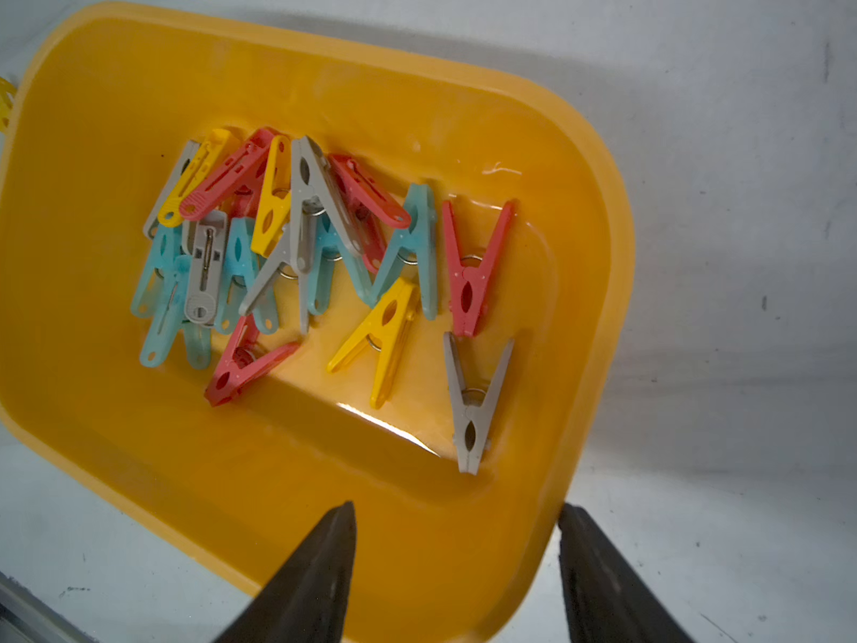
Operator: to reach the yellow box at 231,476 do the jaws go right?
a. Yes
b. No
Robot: b. No
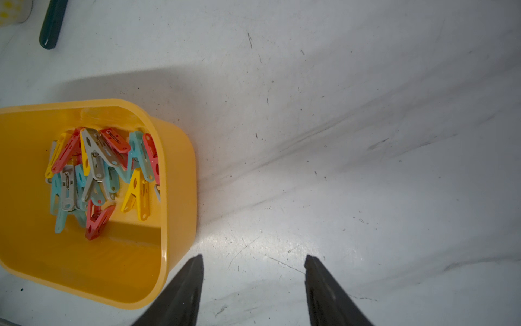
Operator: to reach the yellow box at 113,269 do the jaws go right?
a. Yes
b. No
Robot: b. No
